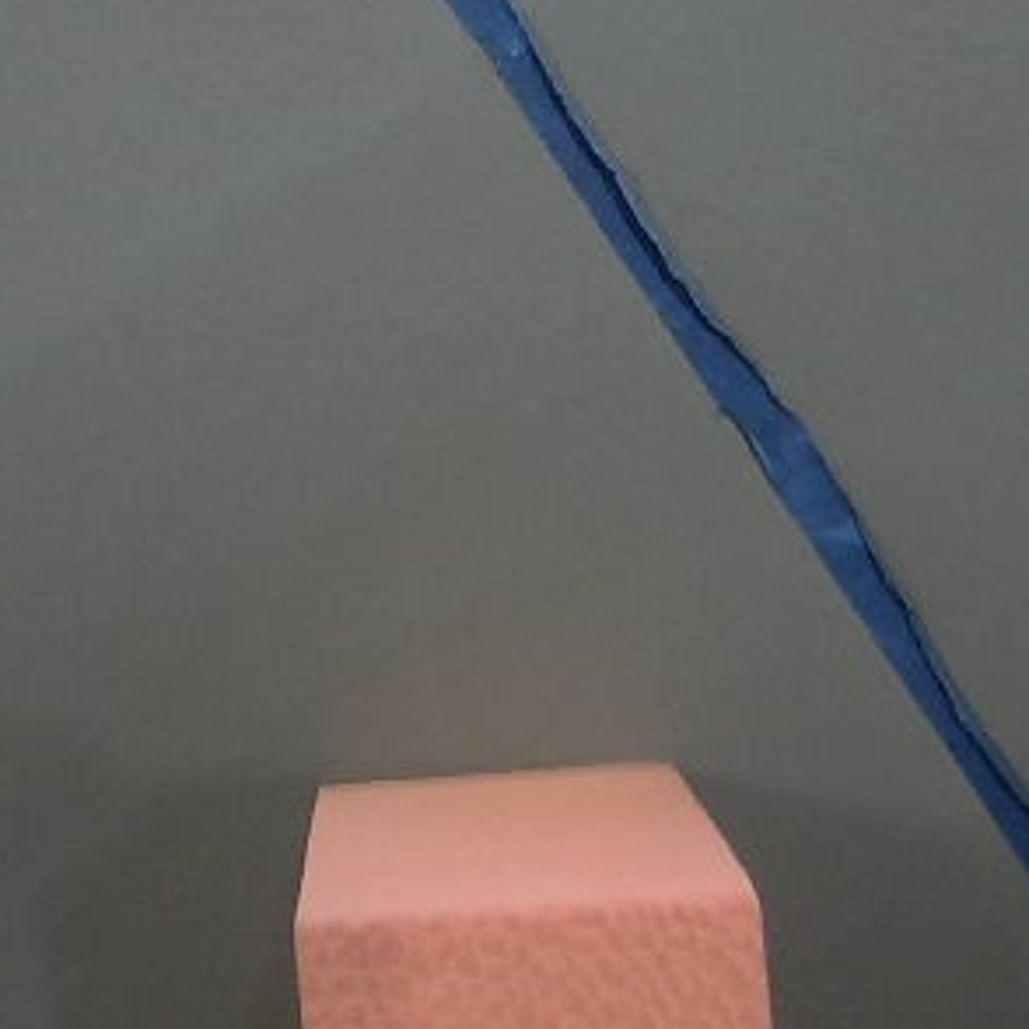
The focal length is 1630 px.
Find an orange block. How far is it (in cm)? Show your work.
Location: (526, 946)
Opposite edges: (299, 945), (761, 945)
Size in pixels = 761 - 299 = 462 px
Physical size ≈ 5.8 cm
Distance from the camera = focal length * physical size / size in pixels = 1630 * 5.8 / 462 = 20.5 cm
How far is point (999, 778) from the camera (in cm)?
26.4
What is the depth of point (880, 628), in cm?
26.5
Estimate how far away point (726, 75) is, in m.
0.269
